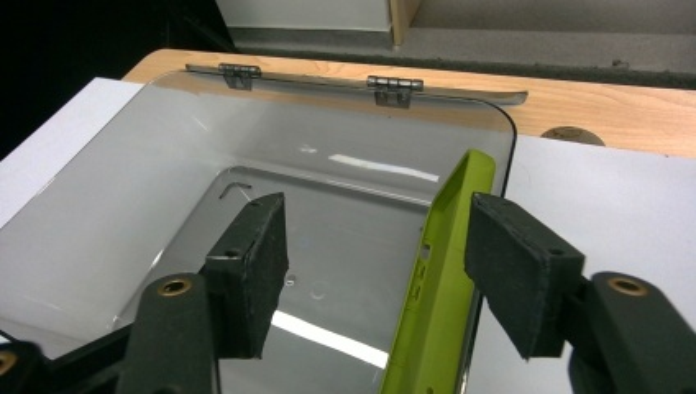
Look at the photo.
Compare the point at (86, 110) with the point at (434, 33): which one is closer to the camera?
The point at (86, 110)
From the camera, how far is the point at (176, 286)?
Roughly 6.9cm
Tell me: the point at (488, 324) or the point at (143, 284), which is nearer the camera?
The point at (488, 324)
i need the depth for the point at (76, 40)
Roughly 121.0cm
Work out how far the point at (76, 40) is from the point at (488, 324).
Roughly 155.0cm
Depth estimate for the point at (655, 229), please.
Roughly 21.6cm
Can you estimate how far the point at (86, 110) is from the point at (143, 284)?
Roughly 28.4cm
